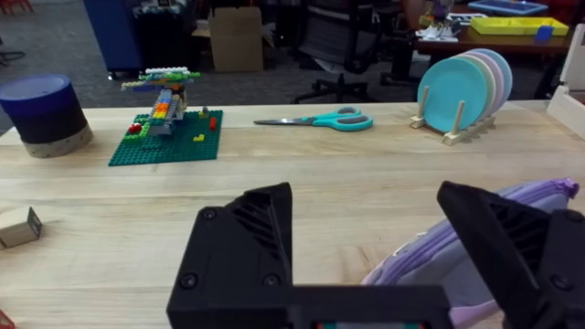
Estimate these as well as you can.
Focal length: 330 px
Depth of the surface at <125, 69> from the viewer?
around 3.08 metres
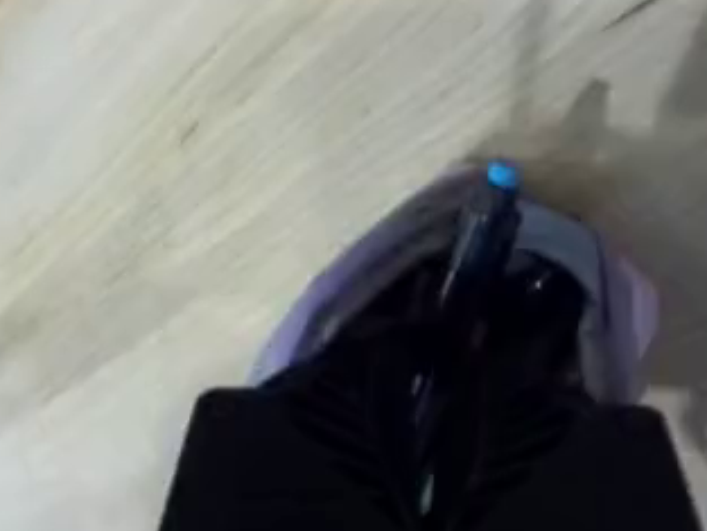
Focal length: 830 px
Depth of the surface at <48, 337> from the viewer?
around 0.39 metres
